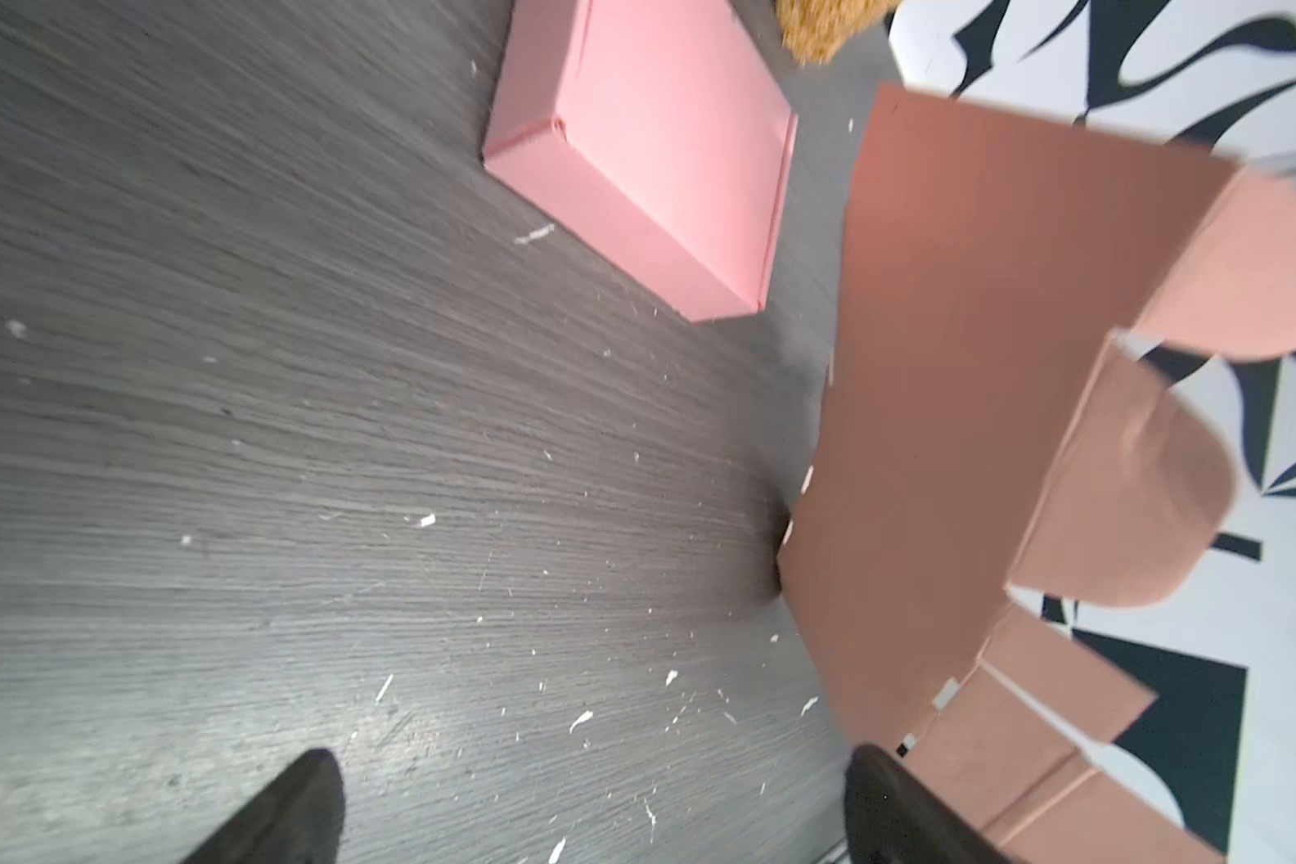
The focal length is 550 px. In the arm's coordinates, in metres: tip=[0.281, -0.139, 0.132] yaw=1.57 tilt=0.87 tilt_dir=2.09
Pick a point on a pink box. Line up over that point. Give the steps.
Pink box: pixel (641, 134)
Spot straight below the gripper: (314, 616)
Error right in the image ≈ 0.103 m
Error up in the image ≈ 0.158 m
Image right, in the arm's axes = (cos(yaw), sin(yaw)) = (cos(1.57), sin(1.57)) = (0.001, 1.000)
Image up, in the arm's axes = (-sin(yaw), cos(yaw)) = (-1.000, 0.001)
Move = error right · image right + error up · image up = 0.103 · (0.001, 1.000) + 0.158 · (-1.000, 0.001) = (-0.158, 0.103) m
Goal = tip + move = (0.281, -0.139) + (-0.158, 0.103) = (0.123, -0.036) m
Distance to move = √((-0.158)² + 0.103²) = 0.189 m
Already lined up (within 0.02 m)? 0.189 ≥ 0.02, so no
